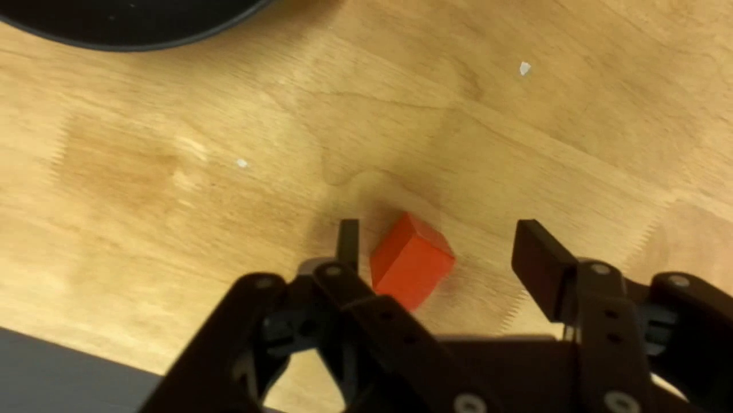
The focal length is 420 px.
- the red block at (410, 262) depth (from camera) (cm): 20.2
